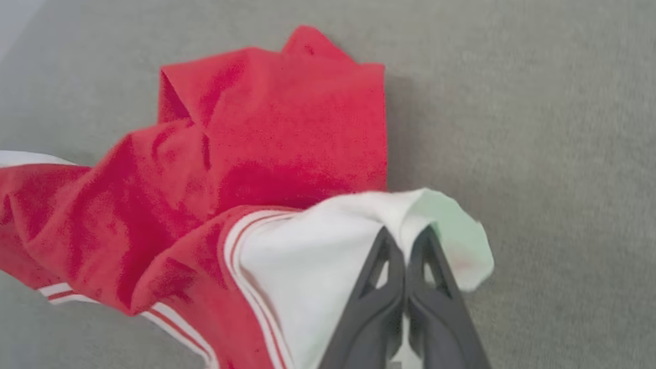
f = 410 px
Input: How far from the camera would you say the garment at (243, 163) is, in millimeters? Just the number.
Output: 209
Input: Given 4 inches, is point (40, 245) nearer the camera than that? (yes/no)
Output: No
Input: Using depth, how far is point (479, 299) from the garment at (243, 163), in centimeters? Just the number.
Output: 13.7
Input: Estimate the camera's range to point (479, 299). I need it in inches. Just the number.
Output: 8.3
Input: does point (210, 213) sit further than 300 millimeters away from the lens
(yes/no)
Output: No
